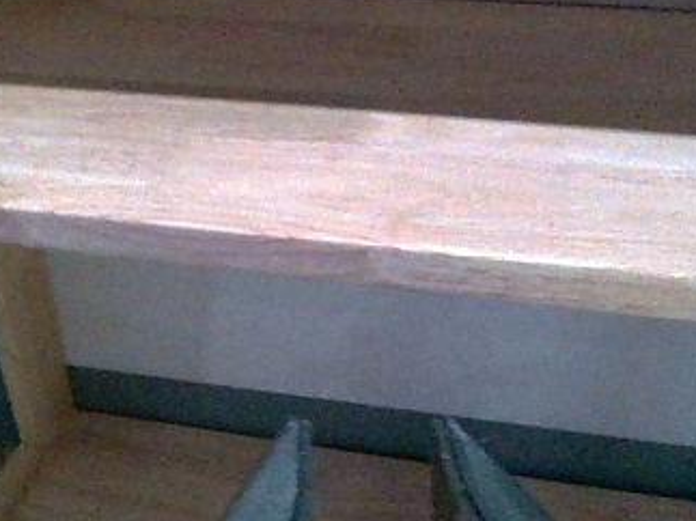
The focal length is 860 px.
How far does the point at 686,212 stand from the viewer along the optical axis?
30.7cm

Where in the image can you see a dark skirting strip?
(253, 416)

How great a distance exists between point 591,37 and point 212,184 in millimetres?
243

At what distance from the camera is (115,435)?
2.586ft

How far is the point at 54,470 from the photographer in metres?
0.75

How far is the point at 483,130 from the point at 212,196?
0.12 m

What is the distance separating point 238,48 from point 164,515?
43.3 centimetres

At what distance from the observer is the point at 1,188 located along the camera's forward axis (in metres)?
0.32

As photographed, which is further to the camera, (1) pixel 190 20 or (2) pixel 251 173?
(1) pixel 190 20

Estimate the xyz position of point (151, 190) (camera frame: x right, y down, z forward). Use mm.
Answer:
(-73, -26, 315)

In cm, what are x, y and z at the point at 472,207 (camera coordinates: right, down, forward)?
(4.4, -1.9, 30.7)

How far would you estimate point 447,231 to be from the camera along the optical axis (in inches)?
11.54

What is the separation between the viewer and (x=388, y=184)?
0.32 m

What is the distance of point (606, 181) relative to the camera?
326 mm

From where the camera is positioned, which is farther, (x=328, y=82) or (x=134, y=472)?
(x=134, y=472)

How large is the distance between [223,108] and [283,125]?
0.111 ft

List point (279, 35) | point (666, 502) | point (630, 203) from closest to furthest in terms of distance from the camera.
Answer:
point (630, 203) → point (279, 35) → point (666, 502)

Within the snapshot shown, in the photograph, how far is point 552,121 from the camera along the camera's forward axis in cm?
37.1
